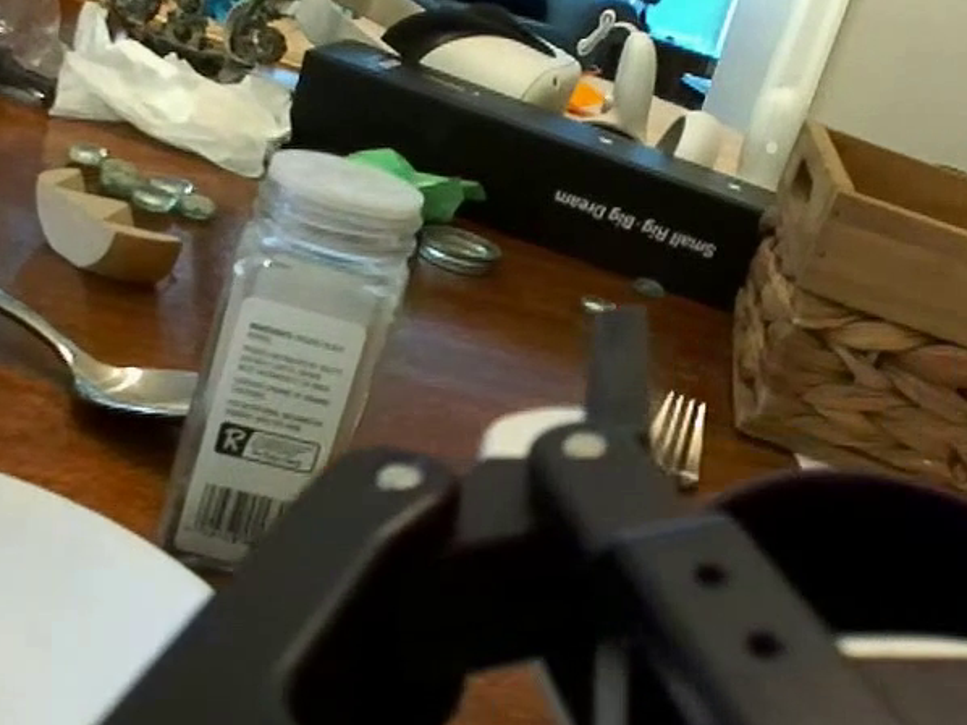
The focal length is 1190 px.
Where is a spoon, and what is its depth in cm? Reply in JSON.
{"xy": [131, 389], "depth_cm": 36.0}
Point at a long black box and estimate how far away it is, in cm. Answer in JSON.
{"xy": [649, 216], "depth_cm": 70.3}
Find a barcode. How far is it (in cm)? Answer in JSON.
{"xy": [232, 515], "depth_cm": 29.9}
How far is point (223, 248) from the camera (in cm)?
53.0
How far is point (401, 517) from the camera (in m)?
0.109
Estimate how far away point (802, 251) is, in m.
0.518
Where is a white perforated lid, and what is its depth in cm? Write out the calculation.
Position in the image: (354, 199)
Edges: (268, 176), (421, 215)
Size in the image = sqrt((421 - 268)^2 + (215 - 176)^2) = 158 px
Physical size: about 3.8 cm
Depth = focal length * physical size / size in the image = 1190 * 3.8 / 158 = 28.6 cm
